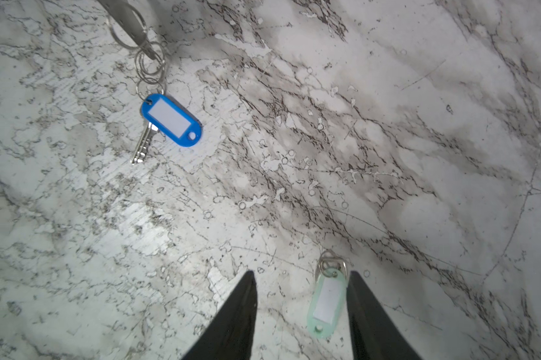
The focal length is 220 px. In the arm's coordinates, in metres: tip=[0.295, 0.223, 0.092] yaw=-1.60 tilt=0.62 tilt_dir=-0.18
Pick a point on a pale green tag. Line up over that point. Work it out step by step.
Pale green tag: at (327, 305)
Where the gripper would land: (290, 243)
Error right in the image ≈ 0.028 m
Error up in the image ≈ -0.043 m
Image right, in the arm's axes = (cos(yaw), sin(yaw)) = (cos(-1.60), sin(-1.60)) = (-0.029, -1.000)
Image up, in the arm's axes = (-sin(yaw), cos(yaw)) = (1.000, -0.029)
Move = error right × image right + error up × image up = 0.028 × (-0.029, -1.000) + (-0.043) × (1.000, -0.029) = (-0.044, -0.027) m
Goal = tip + move = (0.295, 0.223) + (-0.044, -0.027) = (0.251, 0.196) m
Length of the move = √((-0.044)² + (-0.027)²) = 0.052 m
Already lined up (within 0.02 m)? 0.052 ≥ 0.02, so no
